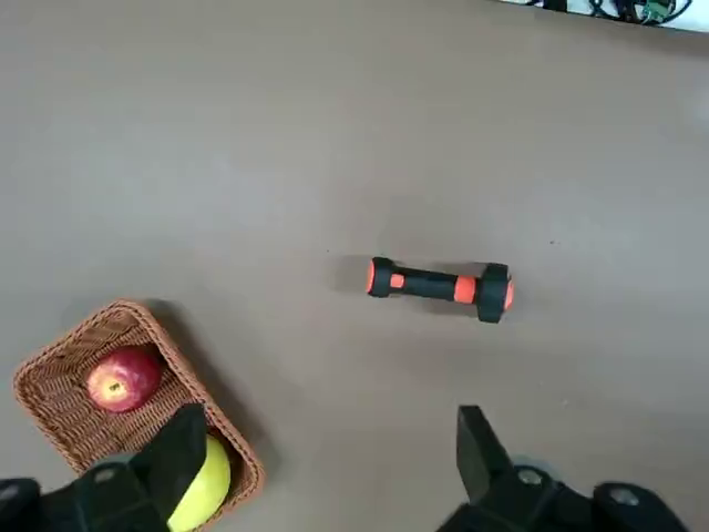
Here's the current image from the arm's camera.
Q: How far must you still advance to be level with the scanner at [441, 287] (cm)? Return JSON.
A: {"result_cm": 35.7}
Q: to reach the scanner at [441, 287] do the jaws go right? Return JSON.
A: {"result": true}
